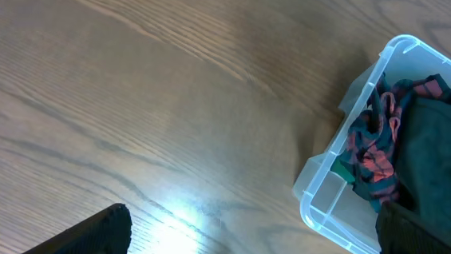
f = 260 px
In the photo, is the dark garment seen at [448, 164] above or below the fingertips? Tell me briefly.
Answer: In the photo, the dark garment seen at [448, 164] is above the fingertips.
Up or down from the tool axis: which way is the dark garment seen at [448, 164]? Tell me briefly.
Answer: Move down.
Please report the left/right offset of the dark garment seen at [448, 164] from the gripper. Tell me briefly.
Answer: From here, 23.7 centimetres to the right.
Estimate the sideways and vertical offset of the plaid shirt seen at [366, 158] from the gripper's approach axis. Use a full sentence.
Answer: It's 15.1 centimetres to the right and 11.1 centimetres down in the gripper's frame.
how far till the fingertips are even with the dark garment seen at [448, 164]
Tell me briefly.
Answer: About 18.1 centimetres, forward only.
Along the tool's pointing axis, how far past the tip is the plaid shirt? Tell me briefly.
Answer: About 20.5 centimetres along the axis.
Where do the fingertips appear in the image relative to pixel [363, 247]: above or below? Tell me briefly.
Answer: The fingertips appear above pixel [363, 247] in the image.
